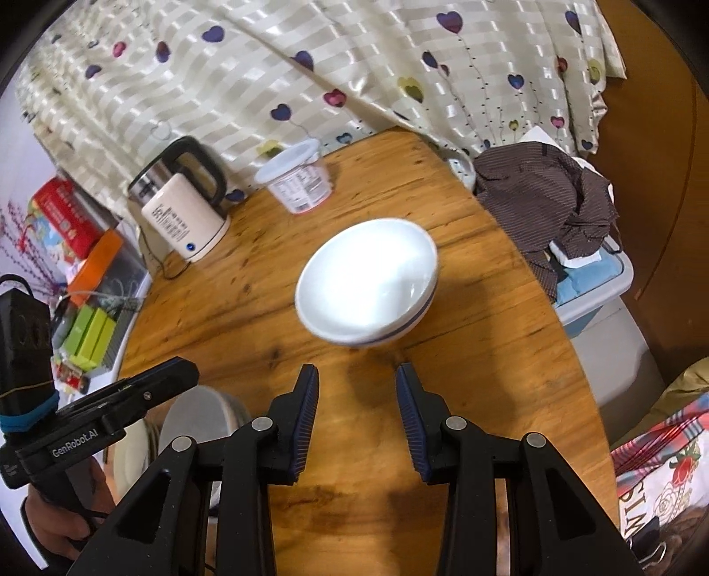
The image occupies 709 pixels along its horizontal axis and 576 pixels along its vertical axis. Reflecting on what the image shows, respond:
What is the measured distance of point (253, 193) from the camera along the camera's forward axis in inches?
24.04

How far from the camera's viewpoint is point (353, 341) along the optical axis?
17.4cm

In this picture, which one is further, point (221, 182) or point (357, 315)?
point (221, 182)

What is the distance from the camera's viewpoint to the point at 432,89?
1.435 feet

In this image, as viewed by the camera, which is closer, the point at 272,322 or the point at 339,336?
the point at 339,336

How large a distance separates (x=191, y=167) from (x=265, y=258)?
1.060ft

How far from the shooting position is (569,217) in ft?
1.353

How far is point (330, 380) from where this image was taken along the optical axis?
230 millimetres

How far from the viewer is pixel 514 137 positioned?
57.8 centimetres

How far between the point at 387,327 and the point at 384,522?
5.52 inches

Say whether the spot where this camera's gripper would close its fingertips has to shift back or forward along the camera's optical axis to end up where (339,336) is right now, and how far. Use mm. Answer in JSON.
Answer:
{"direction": "forward", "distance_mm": 49}

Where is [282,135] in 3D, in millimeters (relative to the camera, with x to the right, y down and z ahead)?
(-168, -387, 537)

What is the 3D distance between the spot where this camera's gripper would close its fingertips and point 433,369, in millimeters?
92

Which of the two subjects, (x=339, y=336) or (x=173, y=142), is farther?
(x=173, y=142)

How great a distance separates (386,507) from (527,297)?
0.196 m

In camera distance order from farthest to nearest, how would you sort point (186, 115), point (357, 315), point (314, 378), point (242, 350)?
point (186, 115), point (242, 350), point (357, 315), point (314, 378)

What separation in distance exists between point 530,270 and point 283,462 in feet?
0.773

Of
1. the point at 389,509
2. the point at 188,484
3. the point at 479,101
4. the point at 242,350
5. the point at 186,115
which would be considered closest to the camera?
the point at 188,484

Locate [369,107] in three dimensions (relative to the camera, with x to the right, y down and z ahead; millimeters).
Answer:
(30, -374, 429)

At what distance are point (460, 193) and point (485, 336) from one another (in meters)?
0.193

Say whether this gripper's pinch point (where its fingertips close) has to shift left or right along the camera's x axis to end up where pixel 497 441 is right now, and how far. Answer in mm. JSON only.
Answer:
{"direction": "right", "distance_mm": 44}

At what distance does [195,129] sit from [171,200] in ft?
0.588

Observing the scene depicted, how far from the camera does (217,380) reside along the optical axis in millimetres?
290

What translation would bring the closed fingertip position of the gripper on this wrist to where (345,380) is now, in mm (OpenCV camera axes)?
(-8, 31, 95)

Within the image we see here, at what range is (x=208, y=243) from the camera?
51.7cm

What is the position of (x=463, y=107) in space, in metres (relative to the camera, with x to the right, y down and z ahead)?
(0.246, -0.435, 0.465)

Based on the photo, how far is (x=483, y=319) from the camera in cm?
20.2
